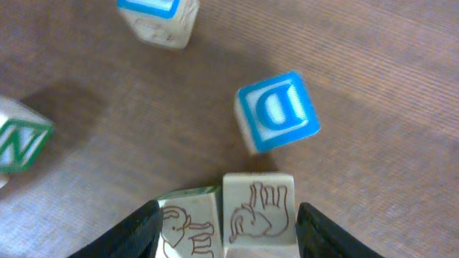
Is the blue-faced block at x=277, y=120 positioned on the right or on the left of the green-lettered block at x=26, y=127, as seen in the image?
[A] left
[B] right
[B] right
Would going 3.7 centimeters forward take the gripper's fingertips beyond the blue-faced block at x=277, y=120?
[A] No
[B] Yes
[B] Yes
